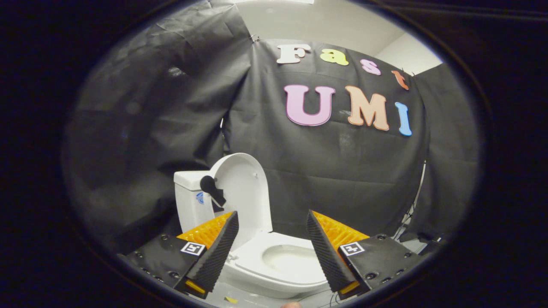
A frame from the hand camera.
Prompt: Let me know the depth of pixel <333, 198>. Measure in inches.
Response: 27.4

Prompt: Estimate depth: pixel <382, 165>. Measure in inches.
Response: 26.4

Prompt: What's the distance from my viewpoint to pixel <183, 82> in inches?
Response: 17.0

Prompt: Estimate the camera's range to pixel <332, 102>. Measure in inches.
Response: 28.1

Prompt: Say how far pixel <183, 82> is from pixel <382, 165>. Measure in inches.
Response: 46.3

